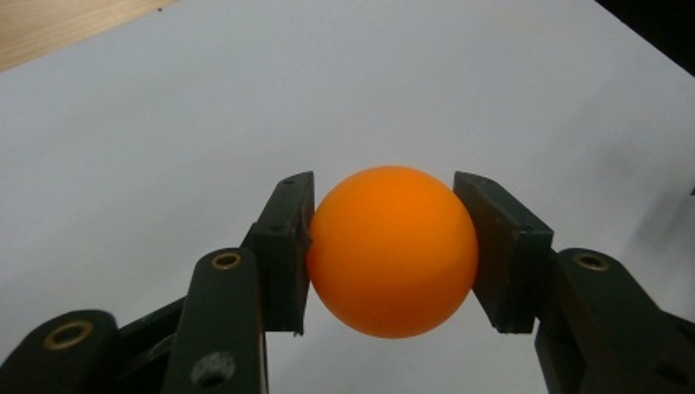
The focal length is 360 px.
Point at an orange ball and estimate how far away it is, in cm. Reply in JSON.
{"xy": [392, 258], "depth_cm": 8.0}
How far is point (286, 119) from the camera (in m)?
0.25
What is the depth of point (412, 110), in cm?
27.9
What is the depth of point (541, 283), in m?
0.08
